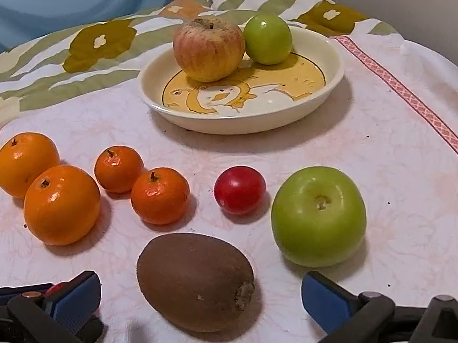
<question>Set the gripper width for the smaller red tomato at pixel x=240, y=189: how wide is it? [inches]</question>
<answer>1.3 in</answer>
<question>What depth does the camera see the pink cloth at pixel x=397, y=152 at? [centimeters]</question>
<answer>22.7 cm</answer>
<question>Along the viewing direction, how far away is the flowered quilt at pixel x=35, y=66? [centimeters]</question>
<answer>98.4 cm</answer>
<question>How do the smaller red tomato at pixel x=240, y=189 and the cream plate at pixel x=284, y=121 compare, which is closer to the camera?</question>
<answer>The smaller red tomato</answer>
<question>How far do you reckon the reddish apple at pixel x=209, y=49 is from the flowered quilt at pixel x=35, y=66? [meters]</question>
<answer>0.937 m</answer>
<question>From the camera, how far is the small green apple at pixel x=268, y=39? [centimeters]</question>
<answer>31.0 cm</answer>
